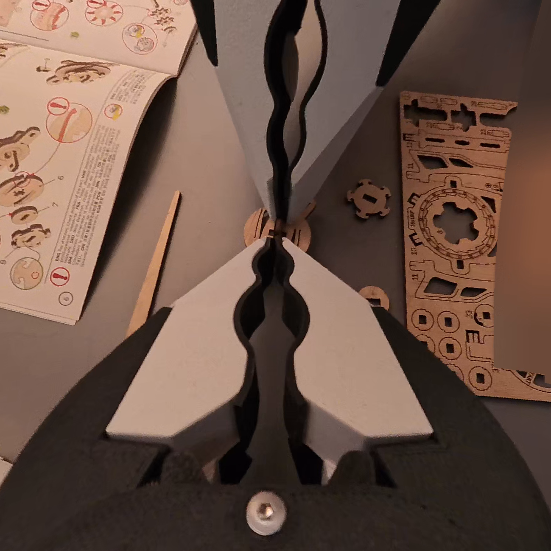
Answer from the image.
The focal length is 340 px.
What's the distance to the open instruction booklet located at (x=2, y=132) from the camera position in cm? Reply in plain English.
It's roughly 16.7 centimetres from the lens.

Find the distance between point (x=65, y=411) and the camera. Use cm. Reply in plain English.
I'd say 6.9 centimetres.

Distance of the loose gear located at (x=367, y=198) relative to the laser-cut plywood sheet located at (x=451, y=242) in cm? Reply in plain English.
Looks like 4.8 centimetres.

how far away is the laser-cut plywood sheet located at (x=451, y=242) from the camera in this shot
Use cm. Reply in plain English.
It's about 17.4 centimetres away.

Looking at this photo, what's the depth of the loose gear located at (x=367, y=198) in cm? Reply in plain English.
18.0 centimetres.

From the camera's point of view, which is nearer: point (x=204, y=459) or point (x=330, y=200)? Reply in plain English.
Should be point (x=204, y=459).

